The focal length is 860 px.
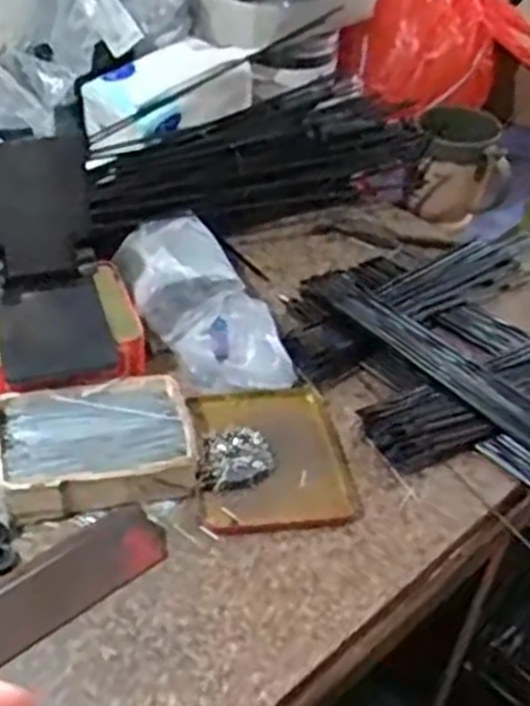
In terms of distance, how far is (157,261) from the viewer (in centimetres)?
68.0

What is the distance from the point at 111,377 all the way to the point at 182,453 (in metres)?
0.080

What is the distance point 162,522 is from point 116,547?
0.153 ft

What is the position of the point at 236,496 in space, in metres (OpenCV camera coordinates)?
(-0.020, 0.095, 0.568)

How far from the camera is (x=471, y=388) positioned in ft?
2.125

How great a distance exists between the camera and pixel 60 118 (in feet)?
2.677

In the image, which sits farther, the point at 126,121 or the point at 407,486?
the point at 126,121

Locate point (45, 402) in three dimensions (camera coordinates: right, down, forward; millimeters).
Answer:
(-151, 34, 574)

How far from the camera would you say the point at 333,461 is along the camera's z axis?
23.72 inches

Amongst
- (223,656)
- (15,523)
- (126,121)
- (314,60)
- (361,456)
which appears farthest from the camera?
(314,60)

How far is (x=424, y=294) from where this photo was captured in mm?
735

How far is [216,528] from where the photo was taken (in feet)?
1.801

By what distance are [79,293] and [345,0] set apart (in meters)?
0.474

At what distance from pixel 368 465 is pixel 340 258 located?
0.836 feet

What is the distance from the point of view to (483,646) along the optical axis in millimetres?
1191

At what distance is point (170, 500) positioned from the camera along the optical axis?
0.562 metres

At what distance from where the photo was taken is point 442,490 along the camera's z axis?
602mm

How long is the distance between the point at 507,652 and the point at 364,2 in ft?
2.782

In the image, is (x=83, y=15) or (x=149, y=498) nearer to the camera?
(x=149, y=498)

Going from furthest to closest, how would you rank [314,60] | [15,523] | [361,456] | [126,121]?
[314,60], [126,121], [361,456], [15,523]

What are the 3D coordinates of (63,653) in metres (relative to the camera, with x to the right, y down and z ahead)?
(-0.114, 0.170, 0.471)

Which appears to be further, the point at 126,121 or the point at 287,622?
the point at 126,121

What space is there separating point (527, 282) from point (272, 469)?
317mm
